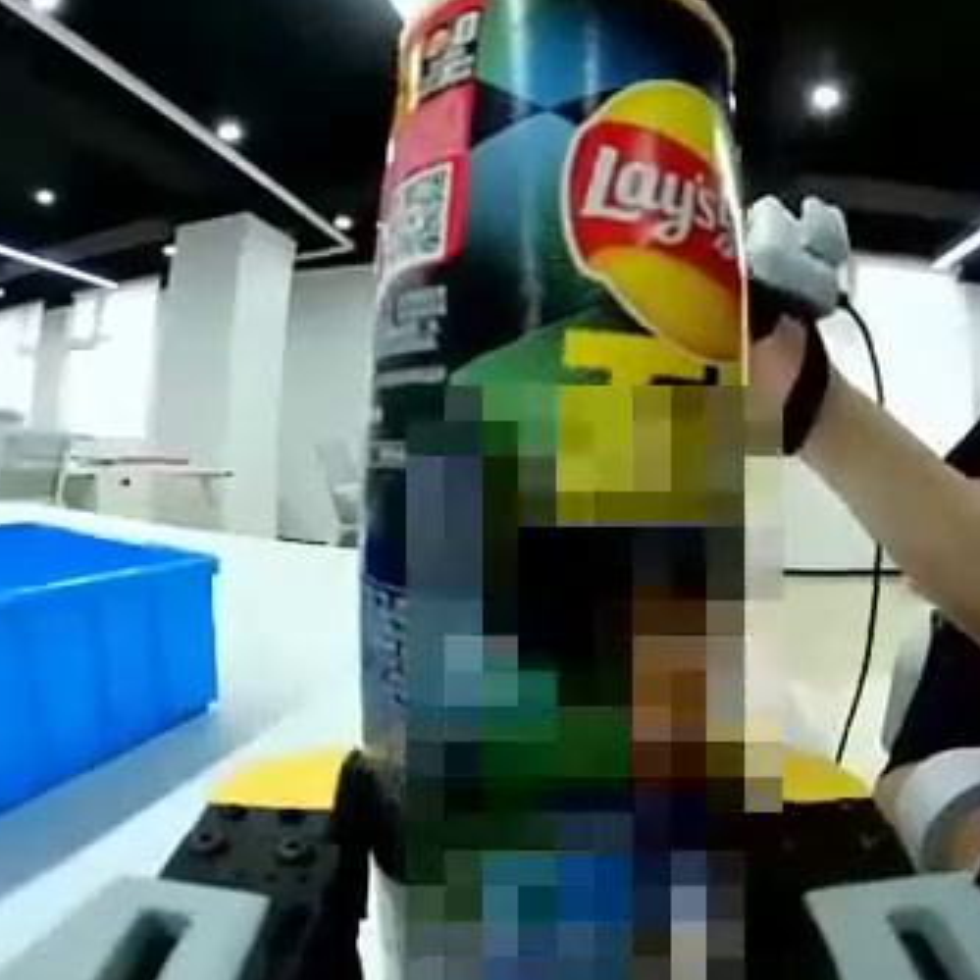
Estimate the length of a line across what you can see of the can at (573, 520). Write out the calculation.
True size ≈ 5.1 cm
Opposite edges: (366, 520), (743, 520)
Apparent size = 743 - 366 = 377 px
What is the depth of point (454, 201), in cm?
8.2
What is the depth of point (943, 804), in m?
0.287
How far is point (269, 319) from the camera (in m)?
4.294
